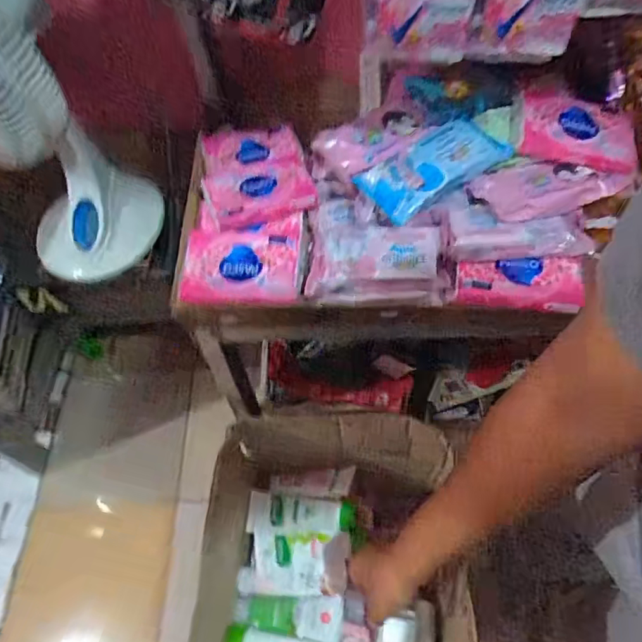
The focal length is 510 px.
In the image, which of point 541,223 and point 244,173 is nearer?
point 541,223

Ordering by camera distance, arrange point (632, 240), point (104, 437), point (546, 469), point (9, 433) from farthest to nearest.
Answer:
point (104, 437)
point (9, 433)
point (546, 469)
point (632, 240)

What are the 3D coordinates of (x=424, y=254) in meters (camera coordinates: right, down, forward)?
(0.133, -0.086, 0.650)

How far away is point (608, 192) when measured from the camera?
0.671 meters

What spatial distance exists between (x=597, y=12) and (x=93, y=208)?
2.976ft

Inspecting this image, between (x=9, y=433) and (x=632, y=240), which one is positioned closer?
(x=632, y=240)

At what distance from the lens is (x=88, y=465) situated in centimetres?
155.7

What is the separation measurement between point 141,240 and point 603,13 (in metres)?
0.933

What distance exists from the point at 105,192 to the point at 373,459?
2.462 ft

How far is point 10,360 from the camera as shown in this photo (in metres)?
1.393

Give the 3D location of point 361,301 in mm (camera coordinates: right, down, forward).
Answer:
(53, -26, 669)

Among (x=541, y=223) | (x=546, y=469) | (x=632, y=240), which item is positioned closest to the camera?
(x=632, y=240)

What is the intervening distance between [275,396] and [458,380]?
38.8 centimetres

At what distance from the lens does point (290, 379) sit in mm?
1078

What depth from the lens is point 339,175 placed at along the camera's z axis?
76.4 centimetres

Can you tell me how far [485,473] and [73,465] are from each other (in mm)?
1452

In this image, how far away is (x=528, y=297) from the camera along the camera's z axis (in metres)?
0.643

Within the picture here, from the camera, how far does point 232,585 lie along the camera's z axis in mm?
795

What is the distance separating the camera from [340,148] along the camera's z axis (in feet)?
2.472

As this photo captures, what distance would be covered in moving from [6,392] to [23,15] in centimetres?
107.8

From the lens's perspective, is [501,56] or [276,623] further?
[276,623]

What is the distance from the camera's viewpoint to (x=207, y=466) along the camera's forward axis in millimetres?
1739

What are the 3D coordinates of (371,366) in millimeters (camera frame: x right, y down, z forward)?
(107, 95, 1067)
